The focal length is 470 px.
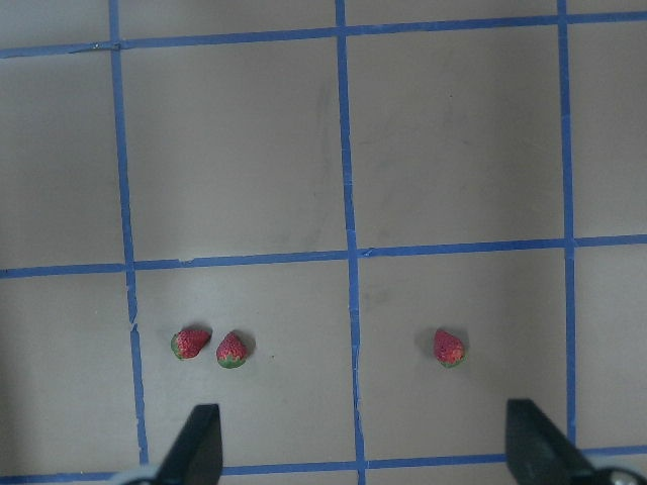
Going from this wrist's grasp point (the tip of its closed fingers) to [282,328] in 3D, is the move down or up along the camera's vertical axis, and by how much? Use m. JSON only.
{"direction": "down", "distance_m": 0.036}

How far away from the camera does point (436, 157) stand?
50.6 cm

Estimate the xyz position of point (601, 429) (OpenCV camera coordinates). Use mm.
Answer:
(309, 208, 522)

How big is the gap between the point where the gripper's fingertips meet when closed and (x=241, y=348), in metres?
0.359

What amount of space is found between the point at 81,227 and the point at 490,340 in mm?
466

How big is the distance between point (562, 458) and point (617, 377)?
0.496 meters

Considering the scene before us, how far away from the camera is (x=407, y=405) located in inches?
20.57

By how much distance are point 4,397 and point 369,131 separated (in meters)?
0.503

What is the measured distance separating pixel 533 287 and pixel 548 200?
9.6 centimetres

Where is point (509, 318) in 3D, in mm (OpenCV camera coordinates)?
(202, 82, 516)

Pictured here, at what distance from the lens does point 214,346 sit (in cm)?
52.1

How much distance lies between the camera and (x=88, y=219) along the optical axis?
1.681ft

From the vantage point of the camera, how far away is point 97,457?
527mm

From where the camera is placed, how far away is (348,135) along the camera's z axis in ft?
1.659

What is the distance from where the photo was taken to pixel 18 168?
1.672 feet

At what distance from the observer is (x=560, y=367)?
0.519 m

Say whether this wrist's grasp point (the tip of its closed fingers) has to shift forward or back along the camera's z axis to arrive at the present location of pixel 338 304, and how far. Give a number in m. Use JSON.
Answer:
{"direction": "forward", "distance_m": 0.356}

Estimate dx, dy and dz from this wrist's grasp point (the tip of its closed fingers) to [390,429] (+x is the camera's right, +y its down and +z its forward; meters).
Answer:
(0.061, 0.150, 0.364)

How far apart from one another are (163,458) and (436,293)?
0.357 meters

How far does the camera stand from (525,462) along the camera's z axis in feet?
0.433

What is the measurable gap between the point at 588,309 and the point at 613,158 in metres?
0.167

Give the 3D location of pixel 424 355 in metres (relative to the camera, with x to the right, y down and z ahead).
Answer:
(0.110, 0.123, 0.519)
